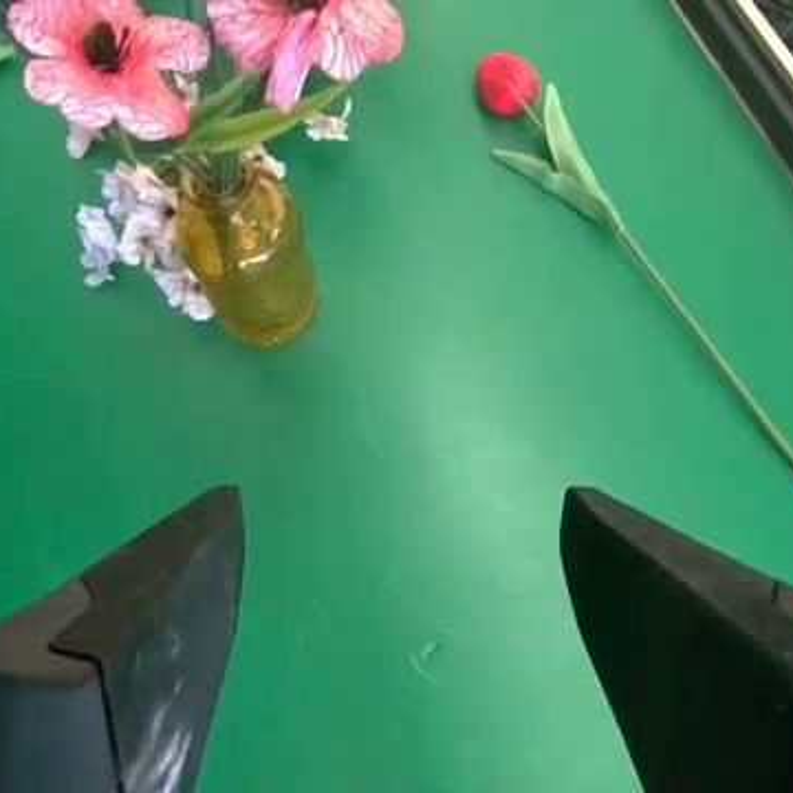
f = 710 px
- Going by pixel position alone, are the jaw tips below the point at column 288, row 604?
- No.
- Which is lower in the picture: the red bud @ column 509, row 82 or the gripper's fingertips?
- In the picture, the gripper's fingertips appear lower than the red bud @ column 509, row 82.
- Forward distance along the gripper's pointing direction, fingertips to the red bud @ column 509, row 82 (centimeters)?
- 39.9 centimeters or so.
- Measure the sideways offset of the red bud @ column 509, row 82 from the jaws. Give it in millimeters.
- My estimate is 97 millimeters to the right.
